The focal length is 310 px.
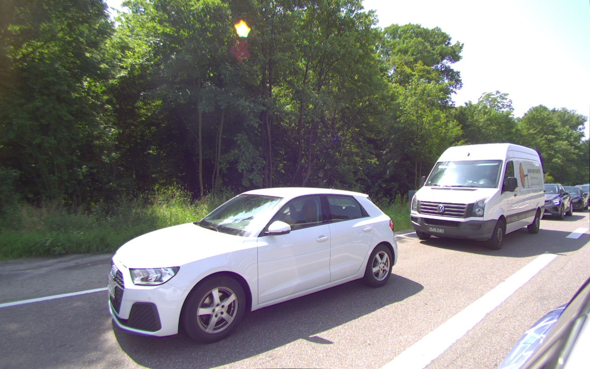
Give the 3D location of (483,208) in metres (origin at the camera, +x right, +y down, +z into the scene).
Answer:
(4.33, 0.60, 6.86)

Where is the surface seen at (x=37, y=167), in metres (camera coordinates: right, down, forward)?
(-8.07, -0.42, 9.72)

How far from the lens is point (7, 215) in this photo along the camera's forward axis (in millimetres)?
7594

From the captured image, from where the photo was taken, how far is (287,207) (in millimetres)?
4024

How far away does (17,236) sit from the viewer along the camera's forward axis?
6.32 meters

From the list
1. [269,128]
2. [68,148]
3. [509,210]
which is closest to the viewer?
[509,210]

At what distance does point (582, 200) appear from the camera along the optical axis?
17118 millimetres

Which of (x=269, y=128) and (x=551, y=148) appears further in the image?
(x=551, y=148)

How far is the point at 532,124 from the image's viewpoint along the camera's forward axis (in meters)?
53.5

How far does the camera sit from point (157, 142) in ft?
50.0

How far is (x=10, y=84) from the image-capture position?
8569 millimetres

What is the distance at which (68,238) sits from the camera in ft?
21.1

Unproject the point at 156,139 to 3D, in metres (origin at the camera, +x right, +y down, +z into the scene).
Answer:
(-6.54, -1.94, 14.79)

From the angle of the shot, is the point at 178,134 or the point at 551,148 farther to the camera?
the point at 551,148

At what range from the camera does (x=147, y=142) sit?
1625 centimetres

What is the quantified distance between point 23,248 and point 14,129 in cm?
437

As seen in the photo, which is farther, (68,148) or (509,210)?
(68,148)

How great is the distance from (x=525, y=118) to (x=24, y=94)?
67.9 m

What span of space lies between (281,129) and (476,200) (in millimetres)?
15672

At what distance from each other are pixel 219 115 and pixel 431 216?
11029 millimetres

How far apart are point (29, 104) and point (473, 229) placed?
38.9 ft

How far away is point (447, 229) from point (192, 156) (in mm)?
16937

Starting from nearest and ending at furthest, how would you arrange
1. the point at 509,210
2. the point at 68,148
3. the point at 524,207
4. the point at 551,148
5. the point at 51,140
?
the point at 509,210 < the point at 524,207 < the point at 51,140 < the point at 68,148 < the point at 551,148
